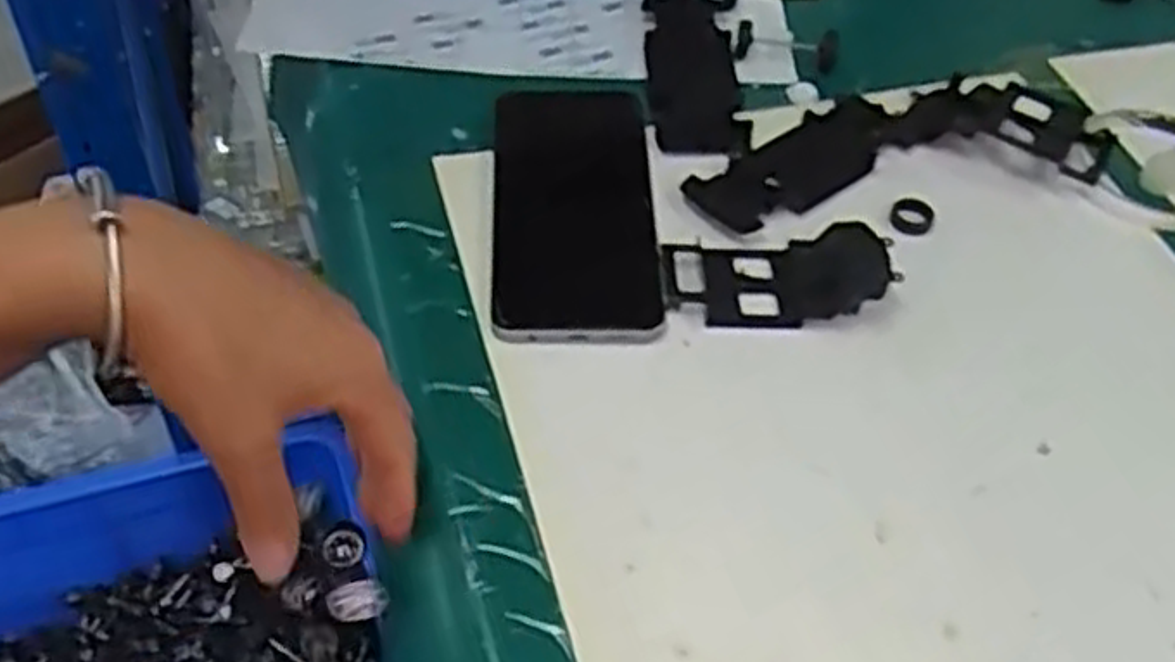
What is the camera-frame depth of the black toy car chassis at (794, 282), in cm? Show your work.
Edges: (666, 303), (901, 274)
Real size parallel to the image plane ≈ 10.3 cm
Apparent size = √((901 - 666)² + (303 - 274)²) = 237 px
Focal length ≈ 1130 px
Depth = focal length × real size / apparent size = 1130 × 10.3 / 237 = 49.1 cm
